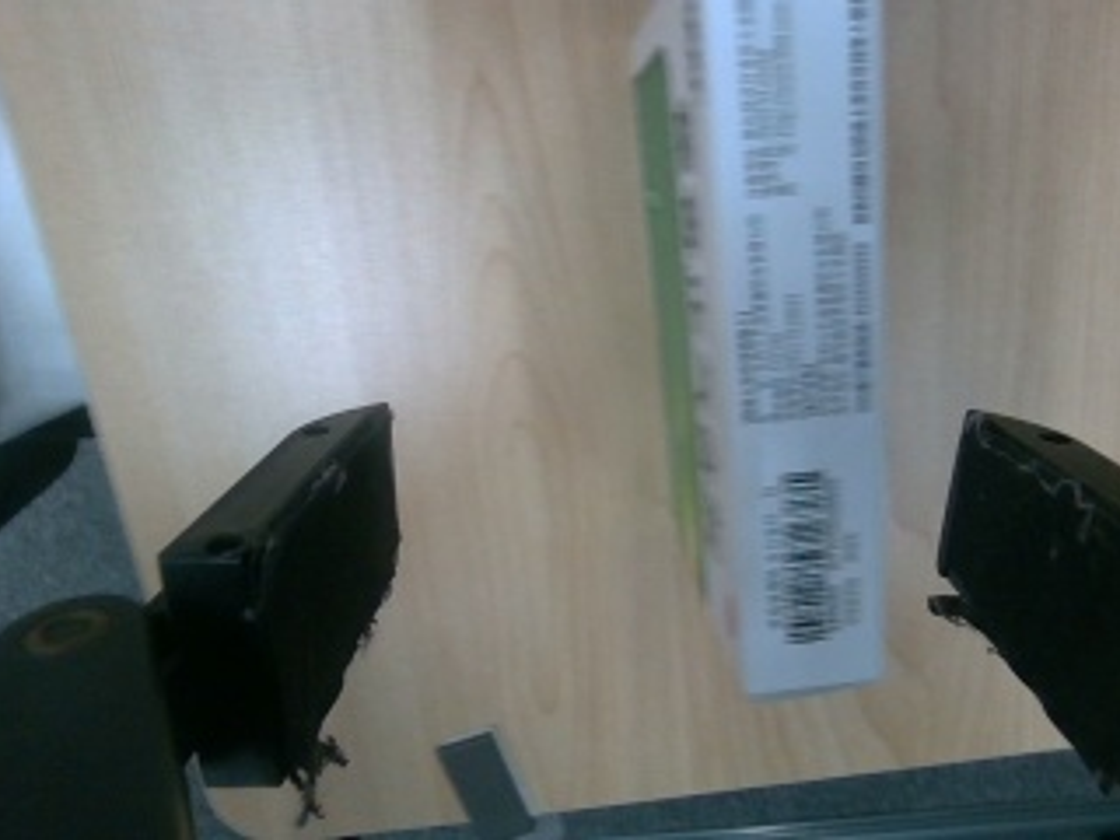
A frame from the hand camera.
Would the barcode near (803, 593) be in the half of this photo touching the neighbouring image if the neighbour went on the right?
yes

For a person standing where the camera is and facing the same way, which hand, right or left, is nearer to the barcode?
right

